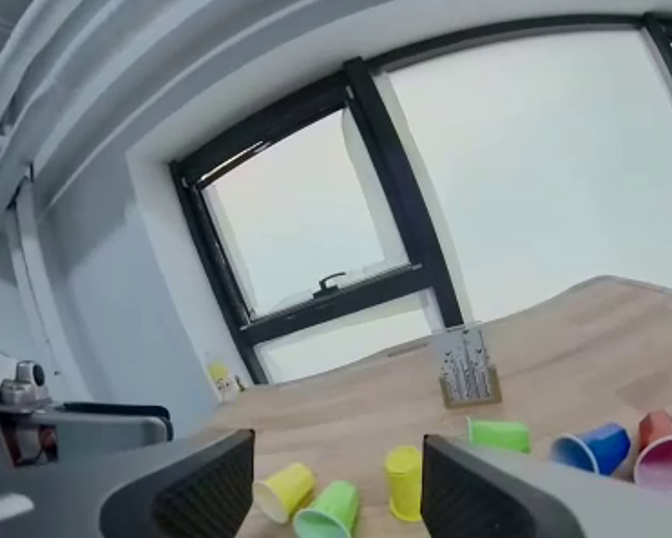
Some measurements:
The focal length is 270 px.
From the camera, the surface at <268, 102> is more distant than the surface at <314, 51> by 21.1 cm.
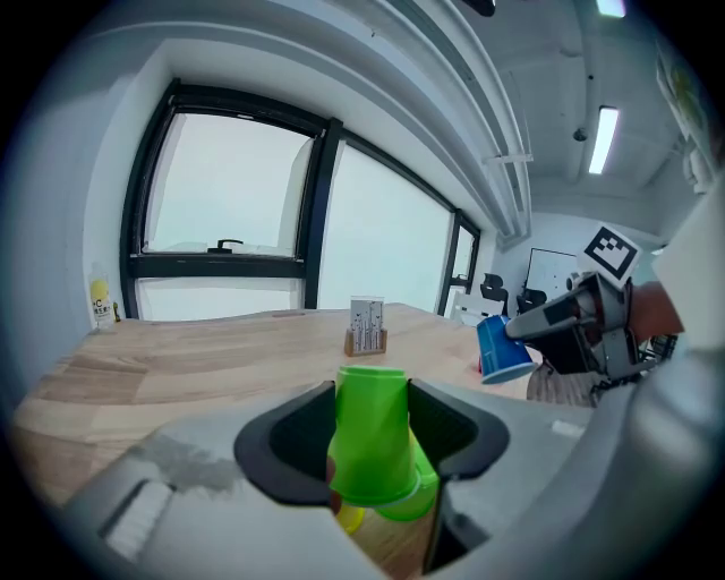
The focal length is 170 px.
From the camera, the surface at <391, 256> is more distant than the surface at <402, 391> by 124.6 cm.
